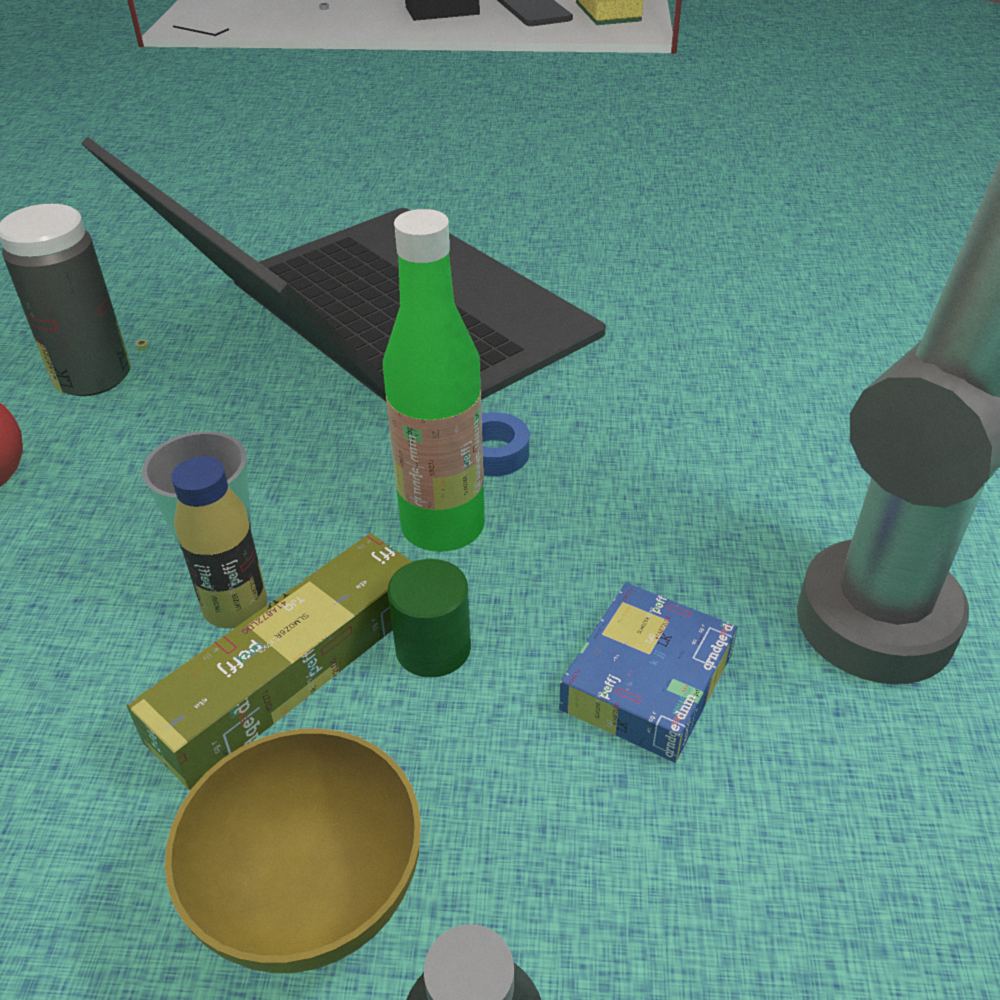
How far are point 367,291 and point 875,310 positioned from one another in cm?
46.2

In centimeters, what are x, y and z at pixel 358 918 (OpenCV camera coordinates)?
(-7.0, 20.7, 50.0)

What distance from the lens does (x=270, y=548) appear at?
0.700 m

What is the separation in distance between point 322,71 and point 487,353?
2.419 ft

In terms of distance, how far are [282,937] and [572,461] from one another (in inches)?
15.67

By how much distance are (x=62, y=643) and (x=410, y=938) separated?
0.985 ft

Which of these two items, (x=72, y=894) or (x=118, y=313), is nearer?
(x=72, y=894)

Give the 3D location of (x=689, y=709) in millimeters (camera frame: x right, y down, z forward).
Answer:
(105, 117, 562)

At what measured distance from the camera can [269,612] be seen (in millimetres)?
605

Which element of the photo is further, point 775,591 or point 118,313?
point 118,313

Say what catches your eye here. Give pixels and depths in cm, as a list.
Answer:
- bottle (433, 395): 60.5 cm

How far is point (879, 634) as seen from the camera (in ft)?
1.941

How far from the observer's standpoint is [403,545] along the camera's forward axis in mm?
701

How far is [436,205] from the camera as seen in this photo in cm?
107.9

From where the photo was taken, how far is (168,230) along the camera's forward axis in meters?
1.045

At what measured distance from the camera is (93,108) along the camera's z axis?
129.0 cm

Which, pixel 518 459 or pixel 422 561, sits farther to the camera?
pixel 518 459

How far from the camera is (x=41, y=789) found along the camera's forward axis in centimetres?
56.2
